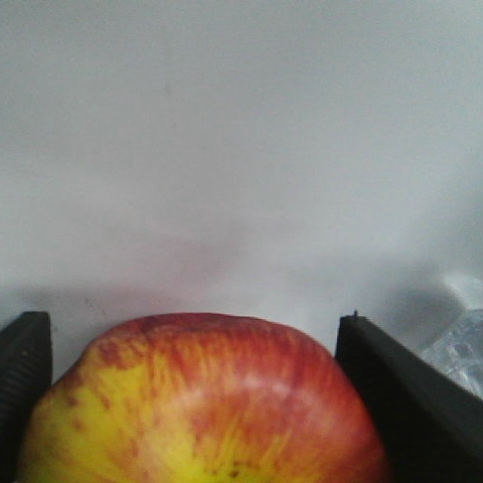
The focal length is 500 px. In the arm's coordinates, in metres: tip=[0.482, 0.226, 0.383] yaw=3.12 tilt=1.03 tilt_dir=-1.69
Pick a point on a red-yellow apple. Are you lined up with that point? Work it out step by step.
Red-yellow apple: at (204, 407)
Spot straight below the gripper: (197, 352)
Error right in the picture: about -0.004 m
Error up in the picture: about -0.021 m
Picture right, in the arm's axes = (cos(yaw), sin(yaw)) = (cos(3.12), sin(3.12)) = (-1.000, 0.022)
Picture up, in the arm's axes = (-sin(yaw), cos(yaw)) = (-0.022, -1.000)
Move = error right * picture right + error up * picture up = -0.004 * (-1.000, 0.022) + (-0.021) * (-0.022, -1.000) = (0.004, 0.021) m
New position = tip + move = (0.482, 0.226) + (0.004, 0.021) = (0.486, 0.247) m
Length of the move = sqrt(0.004^2 + 0.021^2) = 0.021 m
Lined up (within 0.02 m)? 0.021 >= 0.02, so no
